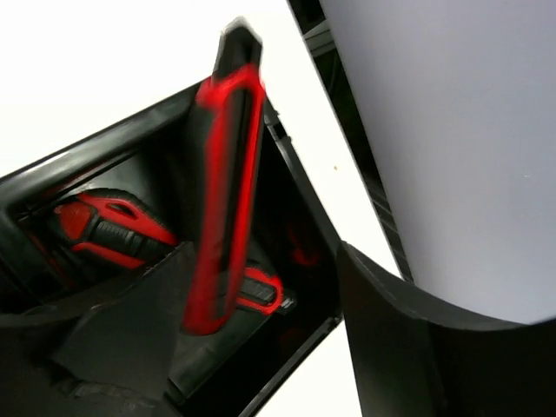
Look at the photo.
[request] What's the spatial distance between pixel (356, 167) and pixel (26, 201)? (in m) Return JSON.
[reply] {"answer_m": 0.244}
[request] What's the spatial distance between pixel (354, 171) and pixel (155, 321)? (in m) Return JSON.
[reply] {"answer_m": 0.228}
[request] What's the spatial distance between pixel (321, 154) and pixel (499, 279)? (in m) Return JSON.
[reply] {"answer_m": 0.188}
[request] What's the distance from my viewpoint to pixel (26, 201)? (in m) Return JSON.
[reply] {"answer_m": 0.109}
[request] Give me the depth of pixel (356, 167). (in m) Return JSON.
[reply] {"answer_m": 0.298}
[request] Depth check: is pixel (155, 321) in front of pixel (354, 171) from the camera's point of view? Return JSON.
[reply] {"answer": true}
